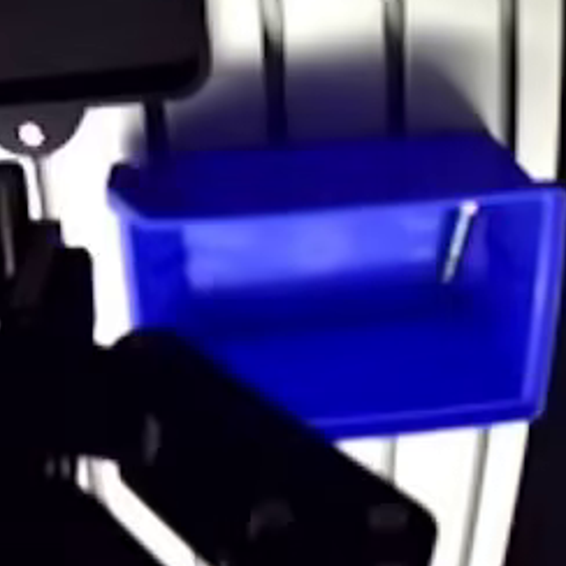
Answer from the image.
**Question:** Tell me the width of the blue bin in the real world.
**Answer:** 4.5 inches

**Question:** What length does the blue bin have?
**Answer:** 6.6 inches

